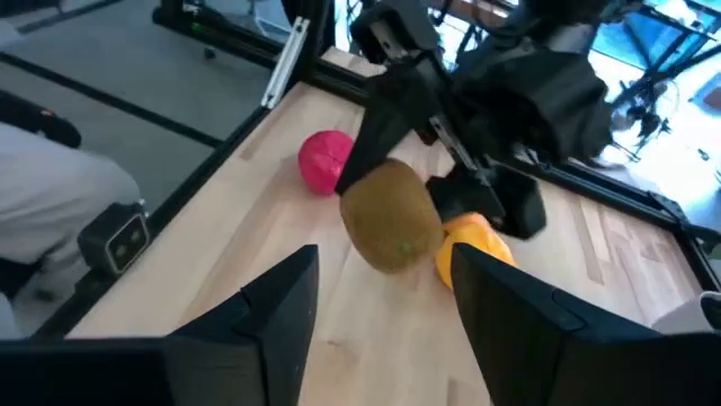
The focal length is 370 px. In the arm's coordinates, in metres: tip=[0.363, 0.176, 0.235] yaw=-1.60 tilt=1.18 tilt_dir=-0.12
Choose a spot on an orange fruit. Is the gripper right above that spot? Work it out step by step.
Orange fruit: at (469, 230)
Going straight down, the gripper lands: below the picture
Offset right in the picture ≈ 0.153 m
Offset up in the picture ≈ 0.202 m
Picture right, in the arm's axes = (cos(yaw), sin(yaw)) = (cos(-1.60), sin(-1.60)) = (-0.029, -1.000)
Picture up, in the arm's axes = (-sin(yaw), cos(yaw)) = (1.000, -0.029)
Move = offset right × picture right + offset up × picture up = 0.153 × (-0.029, -1.000) + 0.202 × (1.000, -0.029) = (0.198, -0.159) m
Target = tip + move = (0.363, 0.176) + (0.198, -0.159) = (0.561, 0.017) m
Distance to move = √(0.198² + (-0.159)²) = 0.254 m
Lined up (within 0.02 m)? 0.254 ≥ 0.02, so no
